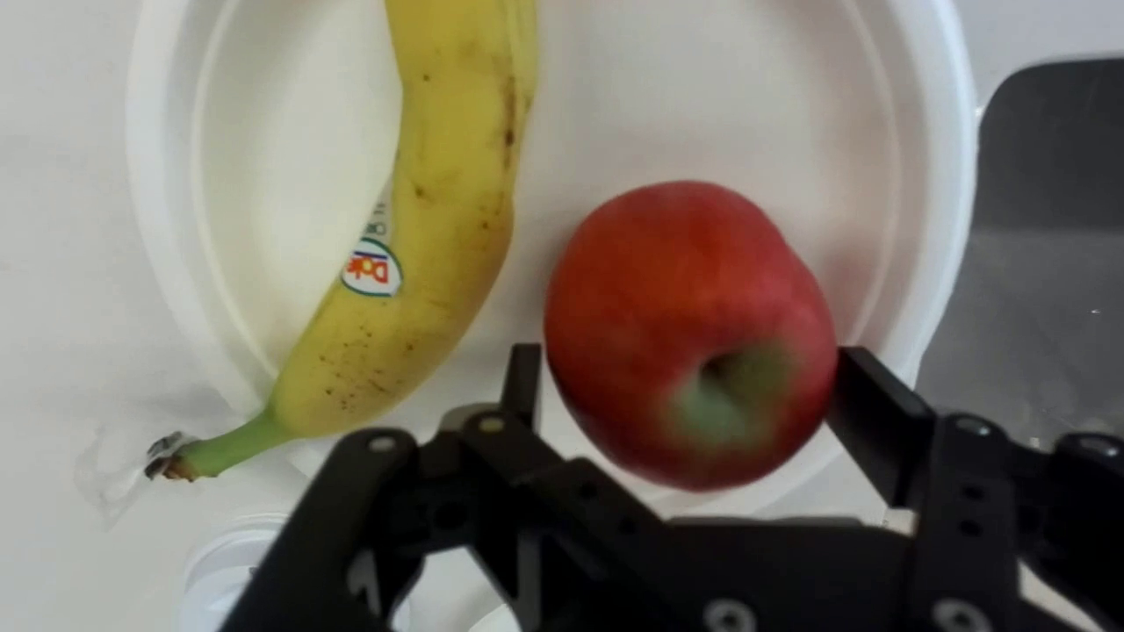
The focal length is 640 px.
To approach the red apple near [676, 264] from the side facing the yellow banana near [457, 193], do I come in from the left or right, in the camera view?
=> left
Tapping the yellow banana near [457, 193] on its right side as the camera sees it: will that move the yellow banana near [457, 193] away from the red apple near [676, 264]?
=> yes
